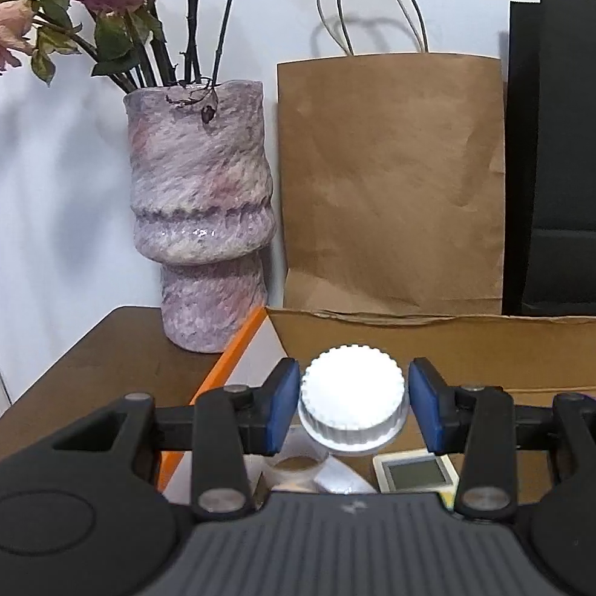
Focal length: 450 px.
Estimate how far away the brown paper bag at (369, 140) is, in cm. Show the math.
Actual size ≈ 20.3 cm
Endpoints: (279, 140), (503, 140)
Apparent size = 503 - 279 = 224 px
Distance from the camera = focal length × actual size / apparent size = 450 × 20.3 / 224 = 40.8 cm
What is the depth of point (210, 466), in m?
0.068
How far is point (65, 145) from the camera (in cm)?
46.0
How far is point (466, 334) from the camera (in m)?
0.329
